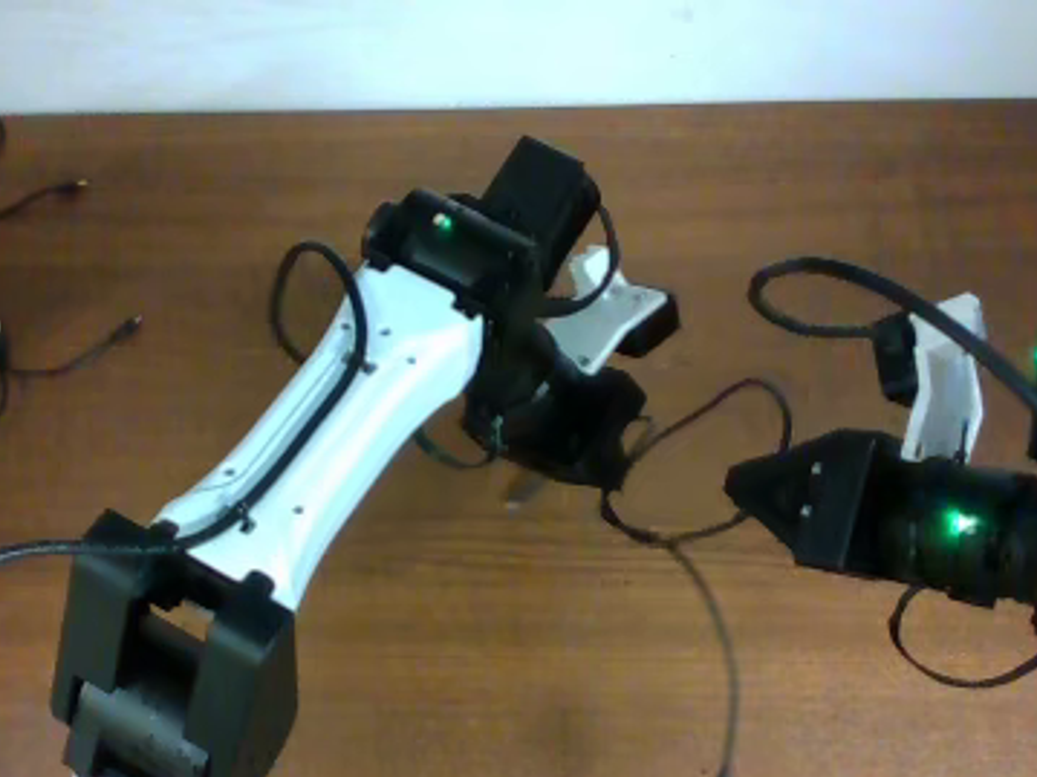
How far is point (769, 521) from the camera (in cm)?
65.8
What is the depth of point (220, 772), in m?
0.54
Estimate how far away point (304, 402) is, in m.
0.57
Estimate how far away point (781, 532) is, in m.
0.65
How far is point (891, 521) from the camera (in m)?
0.59
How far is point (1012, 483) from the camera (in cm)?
56.6
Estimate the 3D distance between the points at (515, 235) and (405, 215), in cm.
5.3
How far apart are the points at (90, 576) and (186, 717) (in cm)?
7.4
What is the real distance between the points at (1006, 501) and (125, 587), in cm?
37.2
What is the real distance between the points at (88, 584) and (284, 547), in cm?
8.0
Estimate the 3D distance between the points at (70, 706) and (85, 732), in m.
0.01
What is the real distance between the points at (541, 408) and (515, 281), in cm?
12.3
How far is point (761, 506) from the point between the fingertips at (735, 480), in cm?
2.7
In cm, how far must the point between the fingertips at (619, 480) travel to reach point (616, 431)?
4.9
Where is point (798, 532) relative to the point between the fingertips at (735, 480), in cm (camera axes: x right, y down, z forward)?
1.9, 2.7, -5.0
